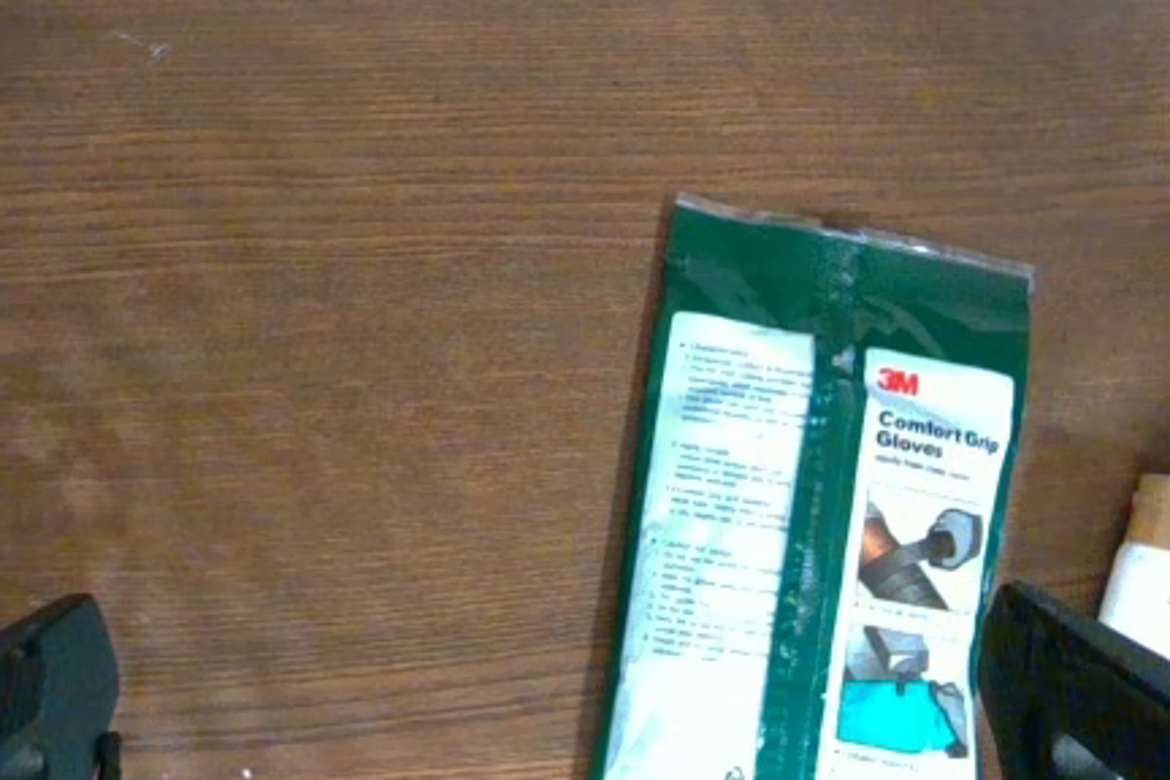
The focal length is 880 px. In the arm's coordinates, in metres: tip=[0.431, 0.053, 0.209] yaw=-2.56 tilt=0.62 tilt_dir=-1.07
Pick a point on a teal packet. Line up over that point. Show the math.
Teal packet: pixel (840, 339)
Where the gripper would land: (511, 525)
Error right in the picture ≈ 0.117 m
Error up in the picture ≈ 0.067 m
Picture right, in the arm's axes = (cos(yaw), sin(yaw)) = (cos(-2.56), sin(-2.56)) = (-0.836, -0.549)
Picture up, in the arm's axes = (-sin(yaw), cos(yaw)) = (0.549, -0.836)
Move = error right × picture right + error up × picture up = 0.117 × (-0.836, -0.549) + 0.067 × (0.549, -0.836) = (-0.061, -0.120) m
Target = tip + move = (0.431, 0.053) + (-0.061, -0.120) = (0.370, -0.067) m
Distance to move = √((-0.061)² + (-0.120)²) = 0.135 m
Lined up already (within 0.02 m)? 0.135 ≥ 0.02, so no
